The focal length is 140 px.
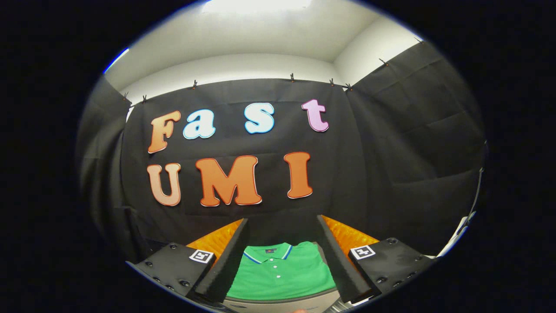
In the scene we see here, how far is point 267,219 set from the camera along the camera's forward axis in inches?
31.46

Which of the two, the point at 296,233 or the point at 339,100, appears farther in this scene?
the point at 339,100

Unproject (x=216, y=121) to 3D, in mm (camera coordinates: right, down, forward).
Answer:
(-444, -317, 873)

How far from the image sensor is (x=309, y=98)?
3.340ft

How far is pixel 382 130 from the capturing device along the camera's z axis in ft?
2.669

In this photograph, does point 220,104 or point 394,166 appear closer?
point 394,166

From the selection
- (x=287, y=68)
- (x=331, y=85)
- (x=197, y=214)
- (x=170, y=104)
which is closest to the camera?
(x=197, y=214)

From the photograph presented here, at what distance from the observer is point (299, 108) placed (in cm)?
97.9

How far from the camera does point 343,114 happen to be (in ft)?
3.371

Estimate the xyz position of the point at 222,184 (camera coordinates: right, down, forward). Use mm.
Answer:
(-349, 148, 785)

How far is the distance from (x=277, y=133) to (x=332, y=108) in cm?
54.5

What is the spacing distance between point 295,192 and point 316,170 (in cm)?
21.6

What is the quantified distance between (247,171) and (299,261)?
634mm

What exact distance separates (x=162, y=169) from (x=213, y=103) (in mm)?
669

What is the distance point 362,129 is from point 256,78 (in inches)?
40.73

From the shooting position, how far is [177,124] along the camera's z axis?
0.818 m

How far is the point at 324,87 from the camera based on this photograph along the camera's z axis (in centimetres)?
107.8

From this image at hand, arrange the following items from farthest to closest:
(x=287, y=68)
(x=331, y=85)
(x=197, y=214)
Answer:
(x=287, y=68) > (x=331, y=85) > (x=197, y=214)

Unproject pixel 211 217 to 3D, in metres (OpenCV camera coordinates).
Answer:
(-0.430, 0.391, 0.741)

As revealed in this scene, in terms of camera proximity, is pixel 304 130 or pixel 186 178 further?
pixel 304 130

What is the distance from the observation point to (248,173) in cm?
82.6

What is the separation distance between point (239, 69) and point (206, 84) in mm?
672

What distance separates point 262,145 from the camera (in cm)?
87.5
